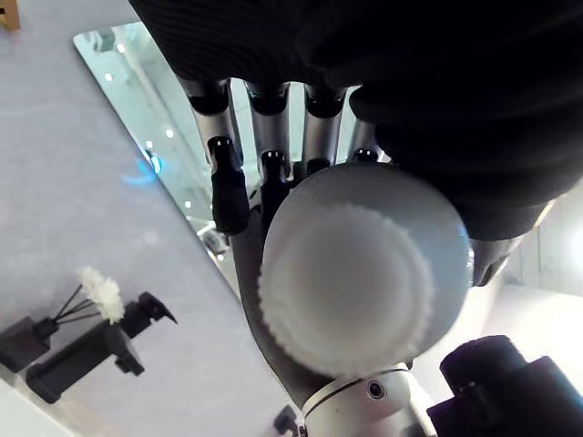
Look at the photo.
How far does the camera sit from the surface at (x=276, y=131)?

14.6 centimetres

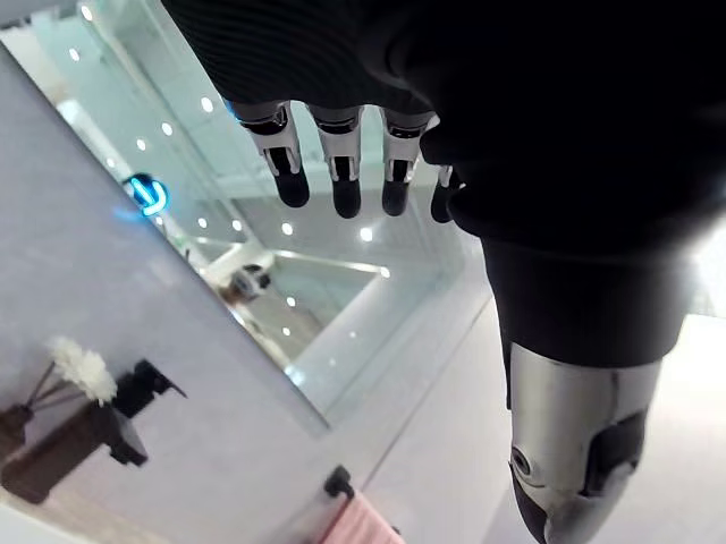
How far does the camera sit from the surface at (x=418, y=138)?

13.3 centimetres

